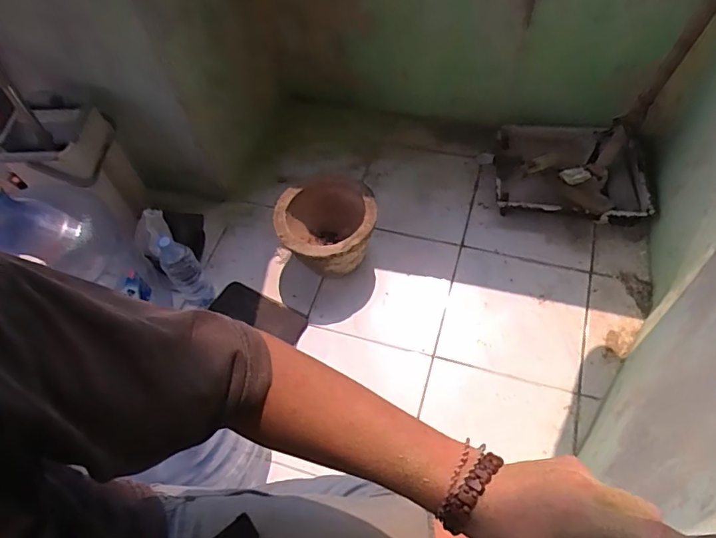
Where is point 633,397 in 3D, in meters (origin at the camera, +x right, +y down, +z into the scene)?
(0.446, 0.208, 0.817)

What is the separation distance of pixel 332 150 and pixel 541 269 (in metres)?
0.695

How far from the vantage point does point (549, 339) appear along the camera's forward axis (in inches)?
42.66

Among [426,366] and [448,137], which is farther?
[448,137]

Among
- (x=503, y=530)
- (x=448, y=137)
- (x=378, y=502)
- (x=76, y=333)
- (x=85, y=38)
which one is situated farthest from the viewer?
(x=448, y=137)

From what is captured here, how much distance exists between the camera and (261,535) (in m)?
0.438

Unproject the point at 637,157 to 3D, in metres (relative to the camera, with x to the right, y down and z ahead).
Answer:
(0.693, -0.277, 1.249)

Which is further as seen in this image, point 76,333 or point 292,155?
point 292,155

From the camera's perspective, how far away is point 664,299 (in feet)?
3.419

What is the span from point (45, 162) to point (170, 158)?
314 mm

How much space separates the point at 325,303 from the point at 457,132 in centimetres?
63.8

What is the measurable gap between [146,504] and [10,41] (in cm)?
117.4

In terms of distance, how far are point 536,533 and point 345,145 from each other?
1308mm

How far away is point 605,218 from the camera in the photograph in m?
1.243

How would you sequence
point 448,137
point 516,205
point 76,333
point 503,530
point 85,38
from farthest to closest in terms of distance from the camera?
point 448,137 → point 516,205 → point 85,38 → point 503,530 → point 76,333

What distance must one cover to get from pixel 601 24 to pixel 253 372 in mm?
1250

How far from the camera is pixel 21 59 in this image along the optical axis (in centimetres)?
121.4

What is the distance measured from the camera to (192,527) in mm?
449

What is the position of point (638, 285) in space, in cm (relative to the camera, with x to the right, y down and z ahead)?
(63.6, 3.7, 114.1)

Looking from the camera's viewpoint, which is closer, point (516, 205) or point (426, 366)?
point (426, 366)

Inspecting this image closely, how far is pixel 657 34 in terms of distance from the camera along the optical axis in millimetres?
1150

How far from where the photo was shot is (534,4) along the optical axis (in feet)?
3.953

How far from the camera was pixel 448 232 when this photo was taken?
4.213 ft
